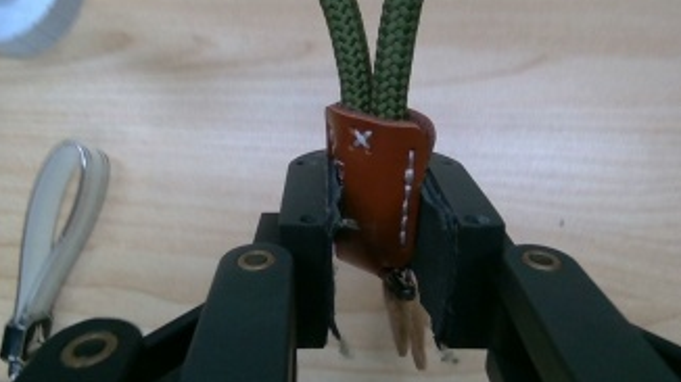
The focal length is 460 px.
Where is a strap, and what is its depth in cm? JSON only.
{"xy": [51, 228], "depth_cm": 19.6}
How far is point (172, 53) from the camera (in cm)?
20.4
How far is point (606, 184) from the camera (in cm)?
18.0
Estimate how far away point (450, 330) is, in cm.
7.8
